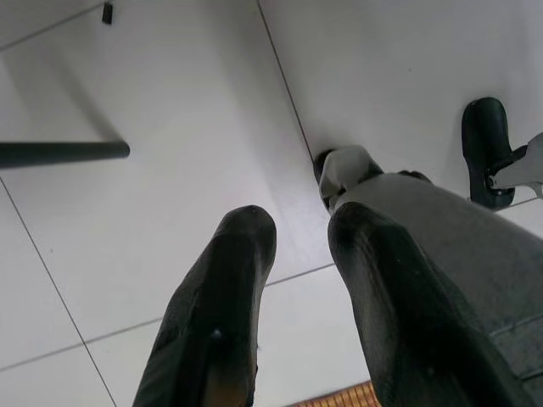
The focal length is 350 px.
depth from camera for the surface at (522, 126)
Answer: 58.8 cm.
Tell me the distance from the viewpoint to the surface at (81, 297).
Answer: 72.5 cm.
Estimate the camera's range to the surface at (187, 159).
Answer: 64.9 cm.
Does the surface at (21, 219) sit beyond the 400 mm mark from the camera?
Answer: Yes.
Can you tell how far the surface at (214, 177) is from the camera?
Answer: 64.9 cm.
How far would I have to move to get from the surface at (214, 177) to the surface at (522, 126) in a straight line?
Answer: 54.0 cm.
